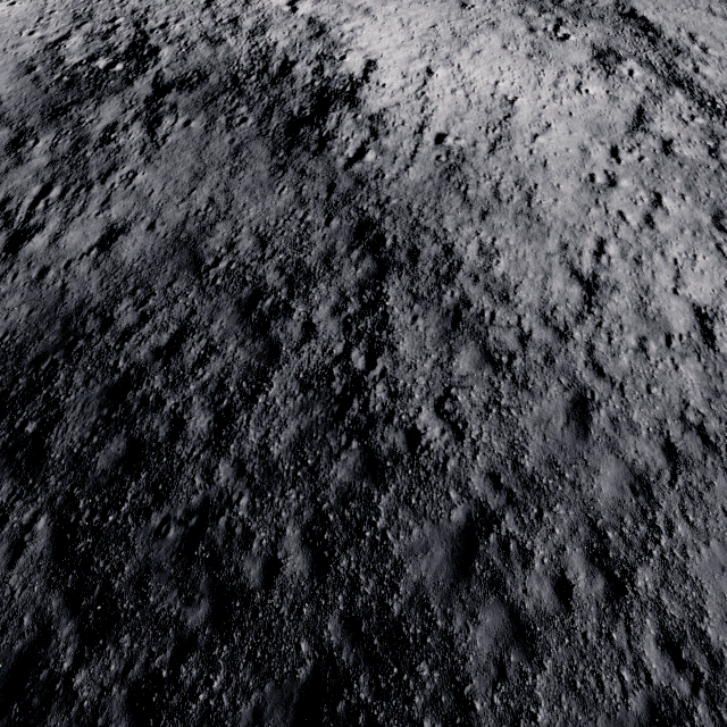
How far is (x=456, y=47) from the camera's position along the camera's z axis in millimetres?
18594

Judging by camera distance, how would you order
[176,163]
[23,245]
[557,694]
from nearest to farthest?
[557,694] < [23,245] < [176,163]

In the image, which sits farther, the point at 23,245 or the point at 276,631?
the point at 23,245

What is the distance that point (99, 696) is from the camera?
6.92m

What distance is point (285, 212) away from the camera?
12156 millimetres

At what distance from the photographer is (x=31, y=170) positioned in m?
13.1

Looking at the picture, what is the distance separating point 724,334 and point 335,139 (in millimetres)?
14076

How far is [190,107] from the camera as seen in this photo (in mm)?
14852

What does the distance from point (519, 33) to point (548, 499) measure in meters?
24.7

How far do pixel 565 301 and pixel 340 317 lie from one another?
21.2ft

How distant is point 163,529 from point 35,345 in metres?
6.71

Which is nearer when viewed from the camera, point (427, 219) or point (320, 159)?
point (427, 219)

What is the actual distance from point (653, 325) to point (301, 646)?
11719 mm

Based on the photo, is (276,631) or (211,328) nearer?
(276,631)

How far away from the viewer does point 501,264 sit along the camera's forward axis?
11.1 meters

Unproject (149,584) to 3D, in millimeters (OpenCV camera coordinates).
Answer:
(-4510, 4654, 7656)

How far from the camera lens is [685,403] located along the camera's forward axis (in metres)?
8.93

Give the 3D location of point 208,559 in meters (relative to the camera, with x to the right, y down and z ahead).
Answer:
(-3.31, 4.19, 7.77)

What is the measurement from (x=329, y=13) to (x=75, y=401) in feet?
76.6

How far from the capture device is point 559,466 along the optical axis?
825 cm

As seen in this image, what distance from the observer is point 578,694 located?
6418mm

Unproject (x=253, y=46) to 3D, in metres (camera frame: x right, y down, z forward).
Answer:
(-5.23, -15.16, 17.36)

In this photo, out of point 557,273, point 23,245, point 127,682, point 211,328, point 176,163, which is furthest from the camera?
point 176,163
